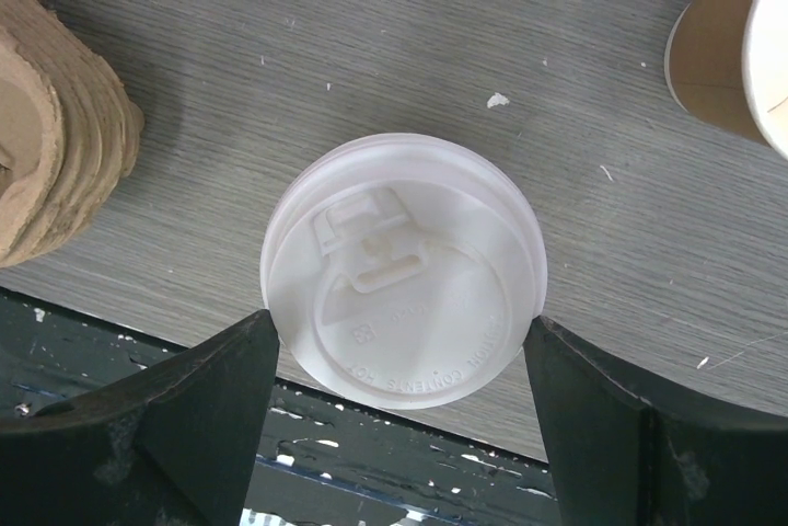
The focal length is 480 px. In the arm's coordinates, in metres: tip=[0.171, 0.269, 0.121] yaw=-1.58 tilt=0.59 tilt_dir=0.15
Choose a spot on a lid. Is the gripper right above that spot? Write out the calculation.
Lid: at (404, 278)
Spot straight below the gripper: (400, 326)
Error right in the picture ≈ 0.002 m
Error up in the picture ≈ 0.019 m
Picture right, in the arm's axes = (cos(yaw), sin(yaw)) = (cos(-1.58), sin(-1.58)) = (-0.009, -1.000)
Picture up, in the arm's axes = (-sin(yaw), cos(yaw)) = (1.000, -0.009)
Move = error right × picture right + error up × picture up = 0.002 × (-0.009, -1.000) + 0.019 × (1.000, -0.009) = (0.019, -0.002) m
Goal = tip + move = (0.171, 0.269) + (0.019, -0.002) = (0.190, 0.267) m
Distance to move = √(0.019² + (-0.002)²) = 0.019 m
Lined up (within 0.02 m)? 0.019 < 0.02, so yes
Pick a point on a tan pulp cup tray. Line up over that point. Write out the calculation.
Tan pulp cup tray: at (46, 119)
Spot straight below the gripper: (400, 326)
Error right in the picture ≈ -0.130 m
Error up in the picture ≈ 0.064 m
Picture right, in the arm's axes = (cos(yaw), sin(yaw)) = (cos(-1.58), sin(-1.58)) = (-0.009, -1.000)
Picture up, in the arm's axes = (-sin(yaw), cos(yaw)) = (1.000, -0.009)
Move = error right × picture right + error up × picture up = -0.130 × (-0.009, -1.000) + 0.064 × (1.000, -0.009) = (0.065, 0.129) m
Goal = tip + move = (0.171, 0.269) + (0.065, 0.129) = (0.236, 0.398) m
Distance to move = √(0.065² + 0.129²) = 0.144 m
Lined up already (within 0.02 m)? 0.144 ≥ 0.02, so no
